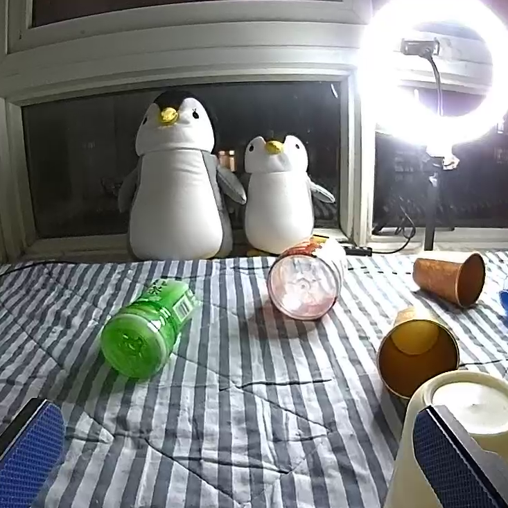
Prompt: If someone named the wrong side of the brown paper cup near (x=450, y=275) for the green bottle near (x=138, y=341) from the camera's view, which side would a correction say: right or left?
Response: left

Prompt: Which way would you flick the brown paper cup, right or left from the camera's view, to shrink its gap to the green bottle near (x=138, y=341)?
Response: left

